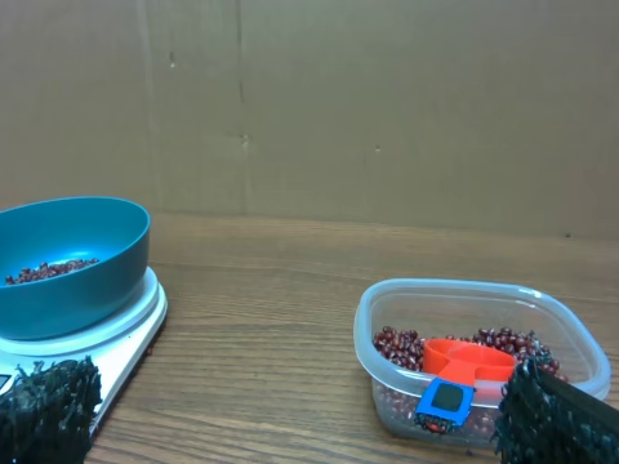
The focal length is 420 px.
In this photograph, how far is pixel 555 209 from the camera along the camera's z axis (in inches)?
23.09

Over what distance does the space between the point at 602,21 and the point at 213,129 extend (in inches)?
19.99

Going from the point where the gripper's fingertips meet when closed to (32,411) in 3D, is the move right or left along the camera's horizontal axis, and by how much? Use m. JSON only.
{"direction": "left", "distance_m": 0.047}

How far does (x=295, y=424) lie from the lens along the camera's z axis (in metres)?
0.305

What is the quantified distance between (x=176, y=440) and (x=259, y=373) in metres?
0.083

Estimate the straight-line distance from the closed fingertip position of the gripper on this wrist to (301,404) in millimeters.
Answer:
247

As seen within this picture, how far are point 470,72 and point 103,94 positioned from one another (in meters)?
0.512

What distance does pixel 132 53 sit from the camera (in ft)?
1.900

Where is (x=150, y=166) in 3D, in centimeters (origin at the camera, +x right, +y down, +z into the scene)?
(-24.7, -10.1, 64.4)

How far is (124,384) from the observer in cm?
33.7

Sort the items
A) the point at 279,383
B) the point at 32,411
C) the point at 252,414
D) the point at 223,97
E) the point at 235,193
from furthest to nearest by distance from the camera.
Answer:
the point at 235,193 > the point at 223,97 > the point at 279,383 > the point at 252,414 > the point at 32,411

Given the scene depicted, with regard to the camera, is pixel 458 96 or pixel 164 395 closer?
pixel 164 395

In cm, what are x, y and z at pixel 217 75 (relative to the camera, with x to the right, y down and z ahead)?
(-12.8, -21.7, 57.6)

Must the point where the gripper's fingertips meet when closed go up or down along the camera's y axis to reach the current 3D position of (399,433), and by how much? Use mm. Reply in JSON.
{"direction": "down", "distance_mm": 106}

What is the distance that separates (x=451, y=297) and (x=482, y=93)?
32.3 centimetres

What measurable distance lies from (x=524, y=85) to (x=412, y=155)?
6.33 inches

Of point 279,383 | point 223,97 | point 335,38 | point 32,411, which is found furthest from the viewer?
point 223,97

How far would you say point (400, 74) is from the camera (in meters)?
0.544

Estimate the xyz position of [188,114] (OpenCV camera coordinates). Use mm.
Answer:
(-175, -171, 603)

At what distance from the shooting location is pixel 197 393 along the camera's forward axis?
330 mm

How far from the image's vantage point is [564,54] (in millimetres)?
509

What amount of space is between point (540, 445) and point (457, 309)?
274 millimetres

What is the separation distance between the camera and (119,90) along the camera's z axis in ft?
1.977

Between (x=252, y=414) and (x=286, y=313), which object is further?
(x=286, y=313)

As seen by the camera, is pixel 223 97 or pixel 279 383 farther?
pixel 223 97

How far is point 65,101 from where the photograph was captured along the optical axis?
62.0cm

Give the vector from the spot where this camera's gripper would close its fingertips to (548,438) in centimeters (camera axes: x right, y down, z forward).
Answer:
(4.7, 0.5, -1.4)
